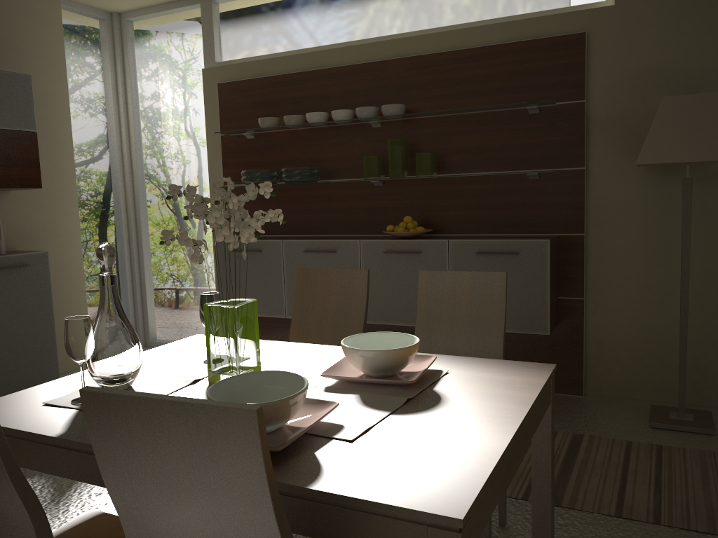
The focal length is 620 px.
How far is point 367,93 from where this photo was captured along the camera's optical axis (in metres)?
4.38

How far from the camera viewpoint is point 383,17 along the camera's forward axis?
14.5ft

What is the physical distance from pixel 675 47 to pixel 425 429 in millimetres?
3158

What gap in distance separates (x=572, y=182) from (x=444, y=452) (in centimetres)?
295

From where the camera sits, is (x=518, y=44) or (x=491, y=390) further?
(x=518, y=44)

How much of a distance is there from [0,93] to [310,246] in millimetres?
2270

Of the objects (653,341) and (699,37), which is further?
(653,341)

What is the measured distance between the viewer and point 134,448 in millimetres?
1049

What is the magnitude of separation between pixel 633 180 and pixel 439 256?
124 centimetres

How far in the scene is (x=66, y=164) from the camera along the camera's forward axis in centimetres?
495

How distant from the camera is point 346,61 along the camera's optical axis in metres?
4.46

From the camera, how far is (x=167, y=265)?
5599mm

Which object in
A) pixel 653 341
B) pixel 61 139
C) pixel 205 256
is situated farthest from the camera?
pixel 205 256

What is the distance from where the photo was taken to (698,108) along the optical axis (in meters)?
3.14

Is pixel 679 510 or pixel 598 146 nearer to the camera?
pixel 679 510

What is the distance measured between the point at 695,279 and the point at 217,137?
3597mm

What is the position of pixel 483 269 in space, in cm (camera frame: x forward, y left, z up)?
(382, -76, 0)

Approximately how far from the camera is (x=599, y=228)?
12.7ft

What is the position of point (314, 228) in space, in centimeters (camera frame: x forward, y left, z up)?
(470, 34, 31)

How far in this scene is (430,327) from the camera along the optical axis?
2481 millimetres

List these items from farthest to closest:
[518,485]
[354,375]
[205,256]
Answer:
1. [205,256]
2. [518,485]
3. [354,375]

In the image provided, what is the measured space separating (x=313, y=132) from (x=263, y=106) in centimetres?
49

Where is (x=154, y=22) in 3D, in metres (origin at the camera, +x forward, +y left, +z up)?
(5.33, 1.75, 2.12)
